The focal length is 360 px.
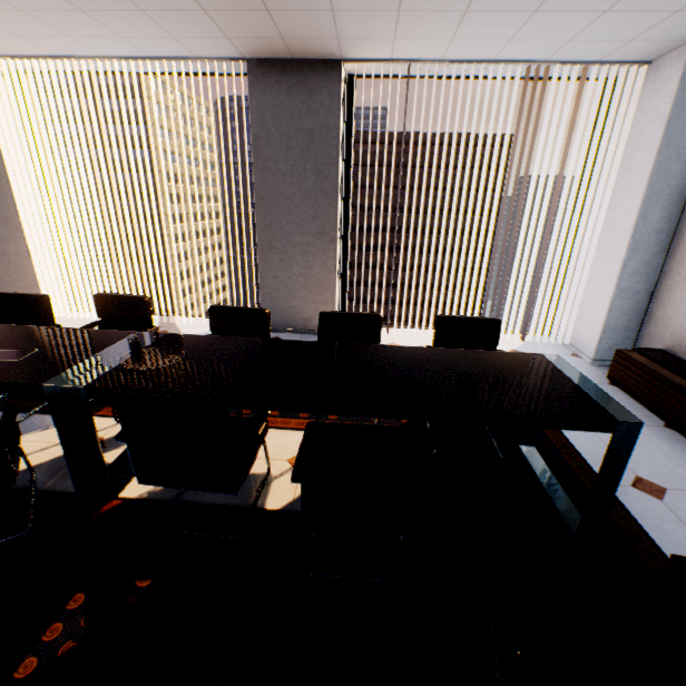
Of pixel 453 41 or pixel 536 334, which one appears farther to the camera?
pixel 536 334

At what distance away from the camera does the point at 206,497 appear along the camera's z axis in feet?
6.92

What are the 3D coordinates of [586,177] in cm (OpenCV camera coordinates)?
(290, -198, 426)

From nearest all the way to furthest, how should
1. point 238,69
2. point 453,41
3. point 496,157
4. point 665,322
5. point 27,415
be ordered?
point 27,415 < point 453,41 < point 665,322 < point 238,69 < point 496,157

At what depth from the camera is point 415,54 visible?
3452 millimetres

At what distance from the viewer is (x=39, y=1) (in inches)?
107

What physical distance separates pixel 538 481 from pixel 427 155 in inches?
2378

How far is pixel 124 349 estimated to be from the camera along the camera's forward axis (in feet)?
7.34

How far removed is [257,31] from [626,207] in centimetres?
393

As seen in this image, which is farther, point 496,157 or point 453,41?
point 496,157

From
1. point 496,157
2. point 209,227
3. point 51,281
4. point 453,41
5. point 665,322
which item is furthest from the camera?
point 209,227

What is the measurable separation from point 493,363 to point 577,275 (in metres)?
3.18

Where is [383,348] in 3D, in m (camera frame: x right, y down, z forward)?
(0.27, 0.03, 2.39)

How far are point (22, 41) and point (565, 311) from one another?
6.65 m

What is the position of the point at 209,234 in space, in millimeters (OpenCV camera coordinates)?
(-29866, -24406, 79823)

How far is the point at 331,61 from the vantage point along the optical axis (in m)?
3.66

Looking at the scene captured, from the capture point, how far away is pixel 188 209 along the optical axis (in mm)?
69888

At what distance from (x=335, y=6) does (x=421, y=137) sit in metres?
58.9

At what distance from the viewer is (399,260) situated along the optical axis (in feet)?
196

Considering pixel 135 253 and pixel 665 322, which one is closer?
pixel 665 322

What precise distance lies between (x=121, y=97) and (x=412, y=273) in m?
53.6

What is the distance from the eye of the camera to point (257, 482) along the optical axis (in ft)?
7.32

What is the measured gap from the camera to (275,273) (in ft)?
14.7
